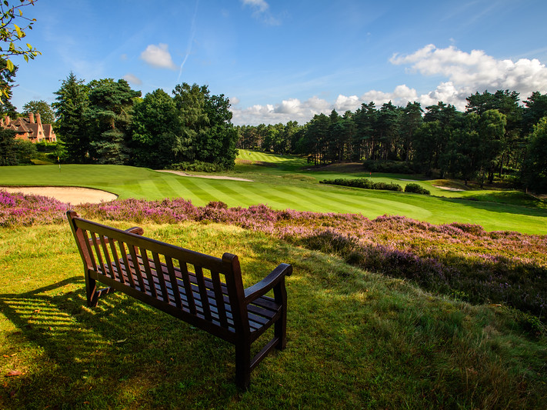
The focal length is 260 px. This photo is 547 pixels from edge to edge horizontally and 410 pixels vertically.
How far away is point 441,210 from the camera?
16.3 meters

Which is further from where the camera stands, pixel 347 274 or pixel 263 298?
pixel 347 274

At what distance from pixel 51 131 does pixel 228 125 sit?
2413 inches

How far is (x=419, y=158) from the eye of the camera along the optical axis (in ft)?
174

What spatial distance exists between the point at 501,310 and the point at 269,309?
4.33 metres

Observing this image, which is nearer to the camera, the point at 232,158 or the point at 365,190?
the point at 365,190

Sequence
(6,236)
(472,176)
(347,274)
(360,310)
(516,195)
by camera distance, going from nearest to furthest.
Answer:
1. (360,310)
2. (347,274)
3. (6,236)
4. (516,195)
5. (472,176)

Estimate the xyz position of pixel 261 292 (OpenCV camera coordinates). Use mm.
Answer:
(-110, 855, 2499)

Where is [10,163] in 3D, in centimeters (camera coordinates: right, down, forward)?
(-3948, -625, 3929)

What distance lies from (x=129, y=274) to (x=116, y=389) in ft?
3.65

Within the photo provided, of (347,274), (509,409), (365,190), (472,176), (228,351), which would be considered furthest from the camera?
(472,176)

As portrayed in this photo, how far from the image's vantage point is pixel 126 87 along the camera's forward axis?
44.9 metres

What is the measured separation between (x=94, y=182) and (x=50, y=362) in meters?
20.4

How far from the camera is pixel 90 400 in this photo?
229cm

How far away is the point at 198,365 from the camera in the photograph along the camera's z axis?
2.78m

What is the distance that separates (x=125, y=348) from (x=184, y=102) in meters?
48.7

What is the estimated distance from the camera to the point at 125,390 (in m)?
2.43

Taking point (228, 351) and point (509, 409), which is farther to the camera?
point (228, 351)

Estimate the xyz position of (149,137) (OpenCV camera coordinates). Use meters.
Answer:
(-21.04, -11.54, 44.04)

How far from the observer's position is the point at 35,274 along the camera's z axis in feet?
15.2

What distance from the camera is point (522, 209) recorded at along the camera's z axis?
21.4 metres

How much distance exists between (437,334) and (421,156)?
5880 cm

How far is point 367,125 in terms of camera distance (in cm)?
6377
